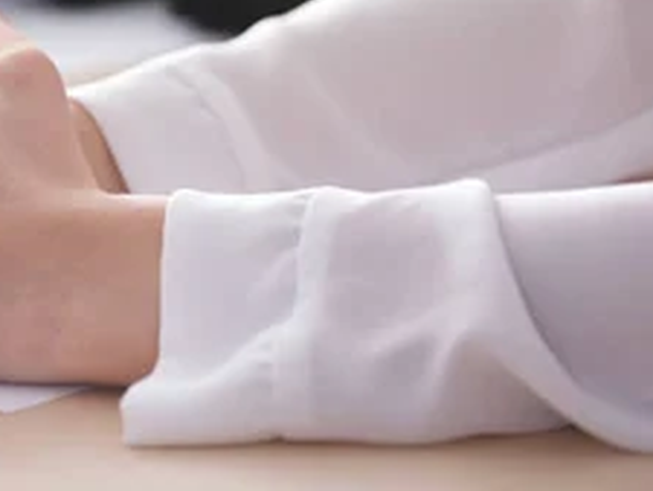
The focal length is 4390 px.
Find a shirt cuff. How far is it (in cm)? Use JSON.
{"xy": [222, 323], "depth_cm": 137.7}
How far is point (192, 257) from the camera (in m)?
1.394
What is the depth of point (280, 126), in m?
1.533
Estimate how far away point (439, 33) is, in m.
1.566
